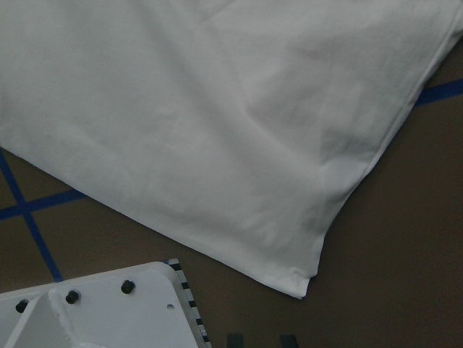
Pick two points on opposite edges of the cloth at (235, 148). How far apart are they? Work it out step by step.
True span ~ 30.3 cm
Edges: (6, 148), (384, 148)
Apparent span = 384 - 6 = 378 px
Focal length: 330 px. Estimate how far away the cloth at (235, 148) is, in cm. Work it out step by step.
Depth = focal length * true span / apparent span = 330 * 30.3 / 378 = 26.5 cm
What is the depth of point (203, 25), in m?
0.234
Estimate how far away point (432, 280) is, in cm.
25.8
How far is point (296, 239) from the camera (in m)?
0.258
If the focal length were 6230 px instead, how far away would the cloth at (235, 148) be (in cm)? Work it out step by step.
Depth = focal length * true span / apparent span = 6230 * 30.3 / 378 = 499.4 cm
